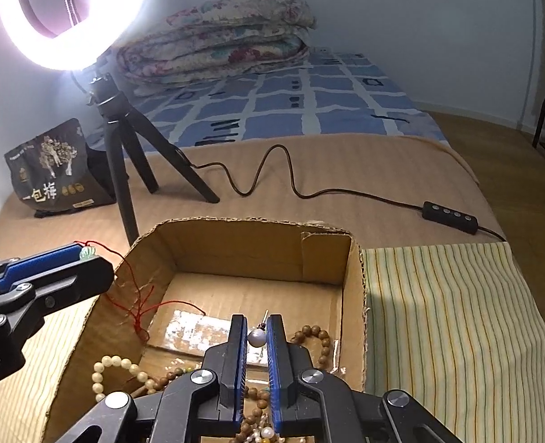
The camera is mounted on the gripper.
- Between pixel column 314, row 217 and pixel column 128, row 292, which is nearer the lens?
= pixel column 128, row 292
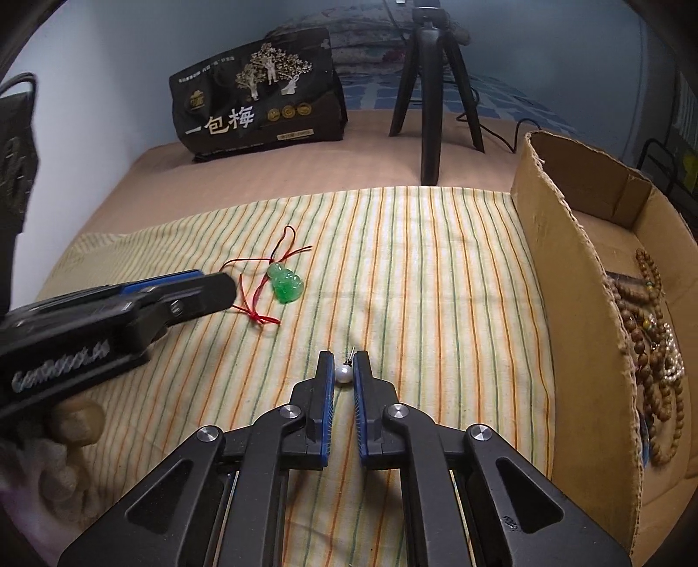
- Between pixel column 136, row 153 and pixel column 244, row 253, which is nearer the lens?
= pixel column 244, row 253
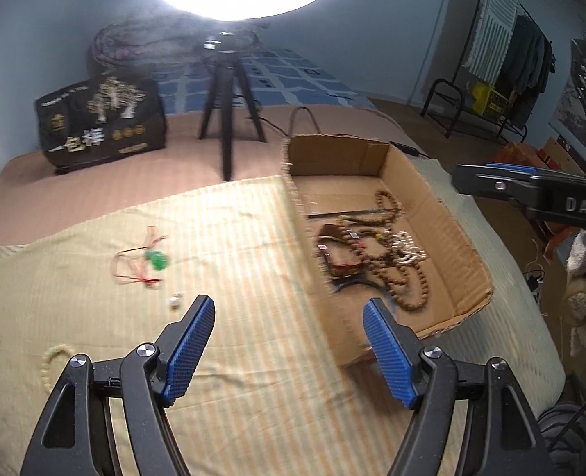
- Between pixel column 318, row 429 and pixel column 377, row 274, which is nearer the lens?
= pixel column 318, row 429
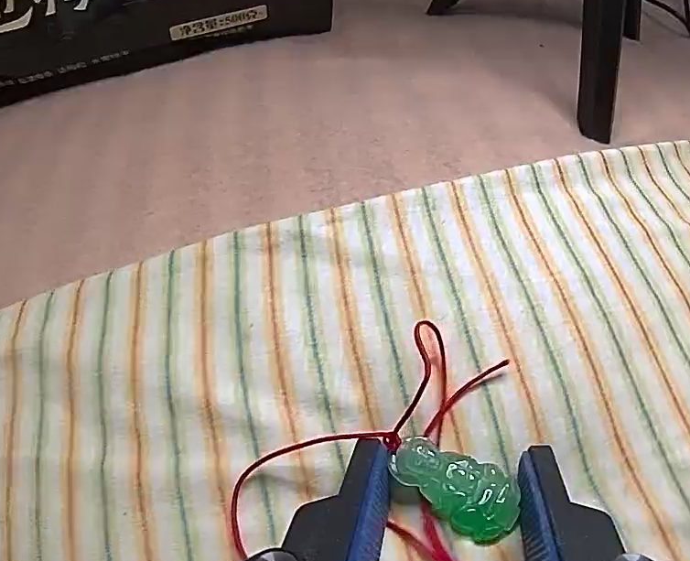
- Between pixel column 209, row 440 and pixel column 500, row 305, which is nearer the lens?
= pixel column 209, row 440
